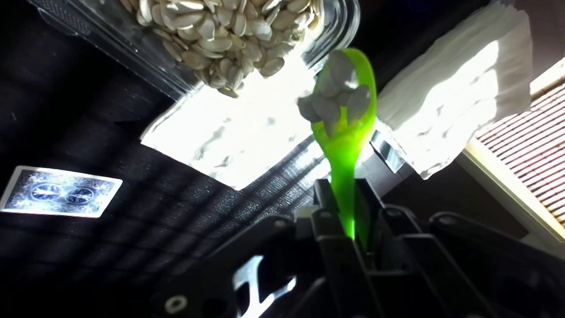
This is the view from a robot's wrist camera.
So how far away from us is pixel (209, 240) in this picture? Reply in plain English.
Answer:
The estimated depth of pixel (209, 240) from the camera is 0.503 m.
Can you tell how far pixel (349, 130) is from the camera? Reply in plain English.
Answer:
The z-distance from the camera to pixel (349, 130) is 0.147 m.
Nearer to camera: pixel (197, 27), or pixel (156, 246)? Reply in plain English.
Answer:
Between pixel (197, 27) and pixel (156, 246), the lens is nearest to pixel (197, 27).
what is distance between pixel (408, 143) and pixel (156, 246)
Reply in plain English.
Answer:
The distance separating pixel (408, 143) and pixel (156, 246) is roughly 0.360 m.
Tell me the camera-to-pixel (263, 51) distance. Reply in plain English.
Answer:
The estimated depth of pixel (263, 51) from the camera is 0.241 m.
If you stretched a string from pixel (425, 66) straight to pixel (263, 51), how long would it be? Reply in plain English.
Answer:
Between pixel (425, 66) and pixel (263, 51), the distance is 0.179 m.
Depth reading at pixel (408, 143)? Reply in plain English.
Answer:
In camera coordinates, pixel (408, 143) has a depth of 0.366 m.
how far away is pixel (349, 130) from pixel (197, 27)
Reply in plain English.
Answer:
Pixel (197, 27) and pixel (349, 130) are 0.137 m apart.
